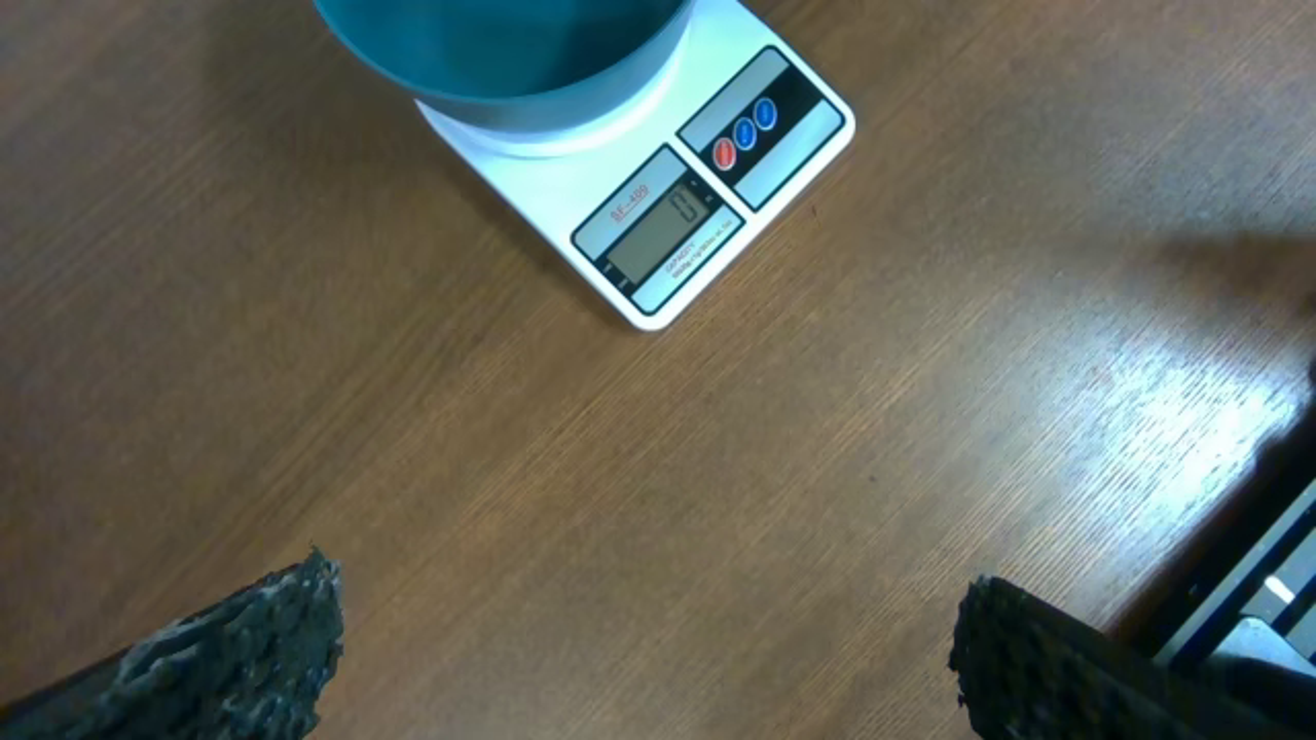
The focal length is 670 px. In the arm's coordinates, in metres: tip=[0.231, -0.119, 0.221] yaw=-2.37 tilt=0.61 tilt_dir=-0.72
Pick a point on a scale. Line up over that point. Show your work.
Scale: pixel (650, 188)
Spot straight below the gripper: (684, 513)
Error right in the picture ≈ -0.016 m
Error up in the picture ≈ 0.155 m
Picture right, in the arm's axes = (cos(yaw), sin(yaw)) = (cos(-2.37), sin(-2.37)) = (-0.717, -0.697)
Picture up, in the arm's axes = (-sin(yaw), cos(yaw)) = (0.697, -0.717)
Move = error right * picture right + error up * picture up = -0.016 * (-0.717, -0.697) + 0.155 * (0.697, -0.717) = (0.120, -0.100) m
New position = tip + move = (0.231, -0.119) + (0.120, -0.100) = (0.351, -0.219) m
Distance to move = sqrt(0.120^2 + (-0.100)^2) = 0.156 m
Lined up before the move (within 0.02 m)? 0.156 >= 0.02, so no
